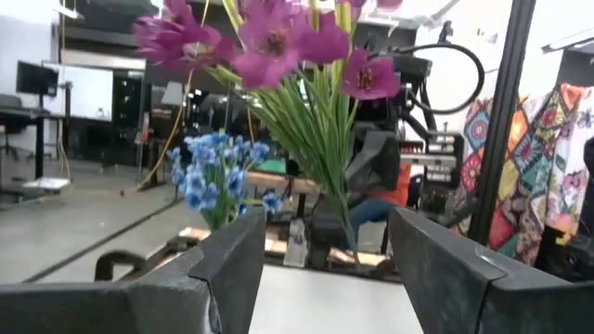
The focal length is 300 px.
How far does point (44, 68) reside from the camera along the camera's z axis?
3.189 metres

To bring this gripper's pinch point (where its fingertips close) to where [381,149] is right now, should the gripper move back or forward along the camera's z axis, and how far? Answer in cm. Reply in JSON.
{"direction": "forward", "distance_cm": 16.4}

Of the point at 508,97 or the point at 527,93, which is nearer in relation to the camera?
the point at 508,97

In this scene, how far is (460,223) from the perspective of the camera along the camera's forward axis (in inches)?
27.34

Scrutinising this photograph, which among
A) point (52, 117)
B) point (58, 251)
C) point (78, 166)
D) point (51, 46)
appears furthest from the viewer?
point (78, 166)

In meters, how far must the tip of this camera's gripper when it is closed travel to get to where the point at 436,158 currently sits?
0.216

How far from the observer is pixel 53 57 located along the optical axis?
4.554 metres

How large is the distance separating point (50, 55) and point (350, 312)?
5.886 meters

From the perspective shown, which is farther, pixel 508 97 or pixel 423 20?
pixel 423 20

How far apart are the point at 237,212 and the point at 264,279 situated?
22.7 cm

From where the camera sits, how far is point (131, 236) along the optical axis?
9.433 feet

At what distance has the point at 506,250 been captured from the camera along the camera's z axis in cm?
264.4

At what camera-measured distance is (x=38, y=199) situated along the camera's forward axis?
344.2 cm

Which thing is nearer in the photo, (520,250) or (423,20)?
(520,250)

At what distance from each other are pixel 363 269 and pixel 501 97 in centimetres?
50.3

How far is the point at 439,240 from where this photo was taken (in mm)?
77

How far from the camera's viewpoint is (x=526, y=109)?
263.9cm

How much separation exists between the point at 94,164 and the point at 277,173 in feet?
14.069

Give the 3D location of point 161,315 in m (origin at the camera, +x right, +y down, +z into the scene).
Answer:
(-0.020, 0.021, 0.042)

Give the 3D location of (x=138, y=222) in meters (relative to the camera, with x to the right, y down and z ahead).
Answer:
(-1.747, 0.567, 3.236)

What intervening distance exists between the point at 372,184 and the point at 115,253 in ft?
1.915

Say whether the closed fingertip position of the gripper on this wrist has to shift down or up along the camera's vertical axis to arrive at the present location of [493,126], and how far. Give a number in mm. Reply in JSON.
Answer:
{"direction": "up", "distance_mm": 117}

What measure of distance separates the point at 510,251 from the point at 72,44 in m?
6.303

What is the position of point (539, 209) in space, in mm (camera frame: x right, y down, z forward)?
(1926, 316, 2389)

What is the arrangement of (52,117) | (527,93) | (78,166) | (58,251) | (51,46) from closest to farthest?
(58,251) → (527,93) → (52,117) → (51,46) → (78,166)

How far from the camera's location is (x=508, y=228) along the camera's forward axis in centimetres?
267.1

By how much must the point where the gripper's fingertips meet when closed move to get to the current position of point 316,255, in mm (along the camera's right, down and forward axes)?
(31, 189, 618)
